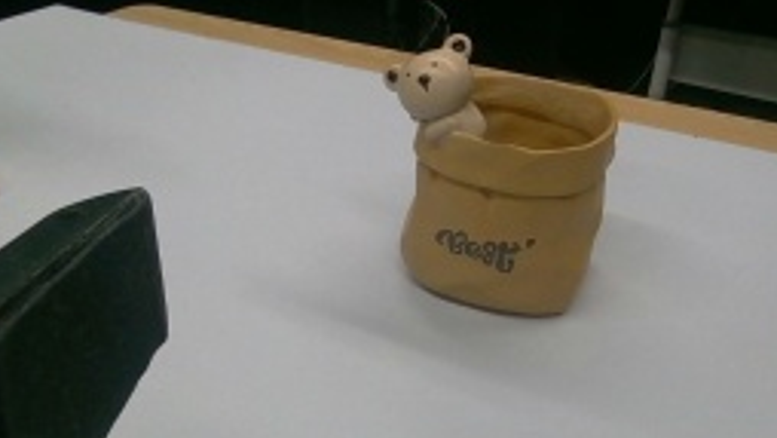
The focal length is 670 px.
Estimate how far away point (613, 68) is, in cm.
177.9
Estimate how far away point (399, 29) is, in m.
1.905
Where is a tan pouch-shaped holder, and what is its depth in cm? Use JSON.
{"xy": [512, 203], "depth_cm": 24.0}
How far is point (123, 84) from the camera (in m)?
0.480
